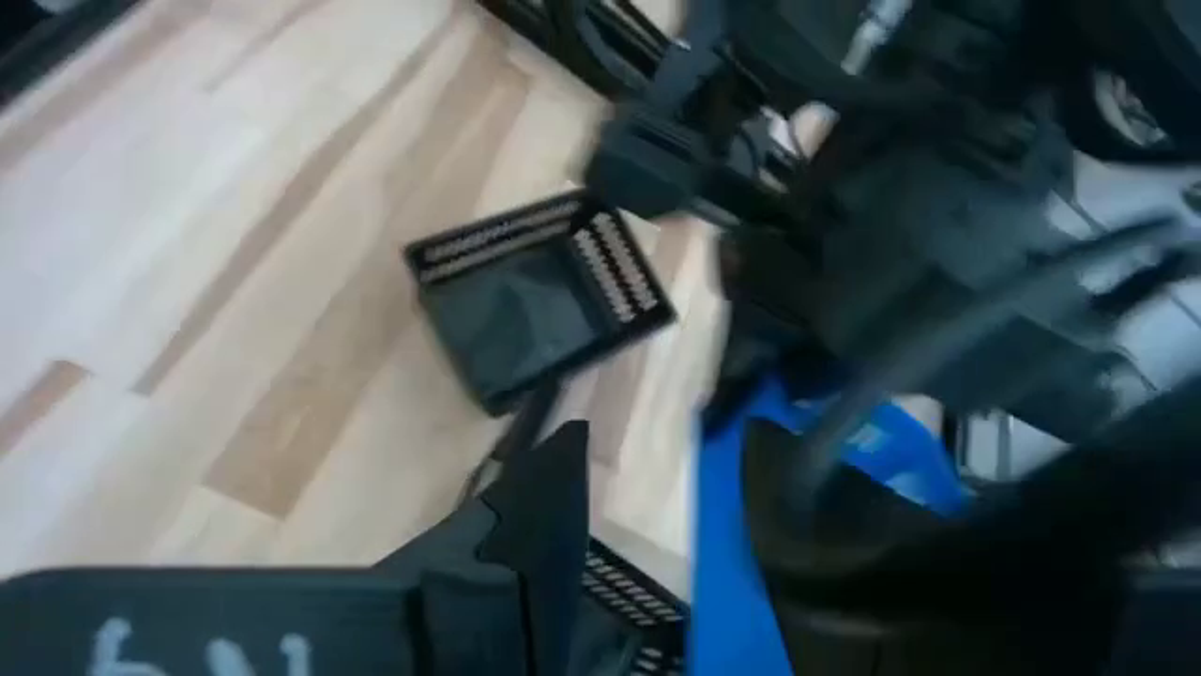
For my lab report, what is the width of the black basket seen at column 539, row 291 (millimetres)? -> ~151 mm
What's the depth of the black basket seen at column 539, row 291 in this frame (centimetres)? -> ~43.7 cm
